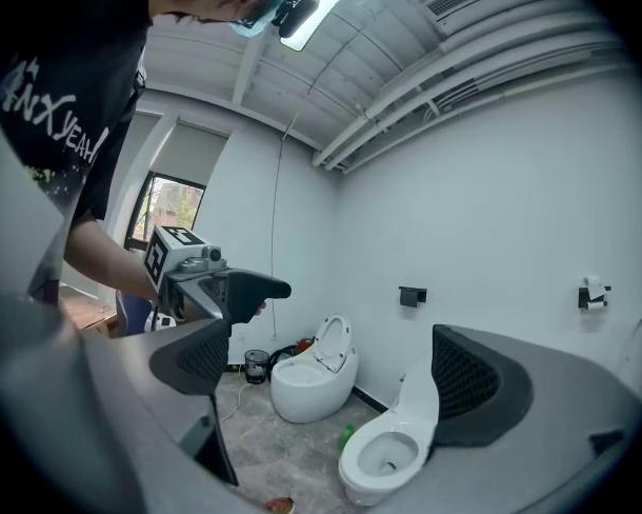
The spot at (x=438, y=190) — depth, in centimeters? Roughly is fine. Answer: Approx. 99 cm
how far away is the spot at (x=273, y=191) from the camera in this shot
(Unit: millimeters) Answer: Approx. 1603 mm
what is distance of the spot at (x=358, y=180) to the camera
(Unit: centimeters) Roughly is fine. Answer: Approx. 182 cm
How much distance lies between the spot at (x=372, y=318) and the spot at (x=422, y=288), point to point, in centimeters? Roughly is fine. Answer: Approx. 52 cm
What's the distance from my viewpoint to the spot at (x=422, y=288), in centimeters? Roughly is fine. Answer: Approx. 101 cm
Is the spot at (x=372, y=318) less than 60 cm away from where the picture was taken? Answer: No
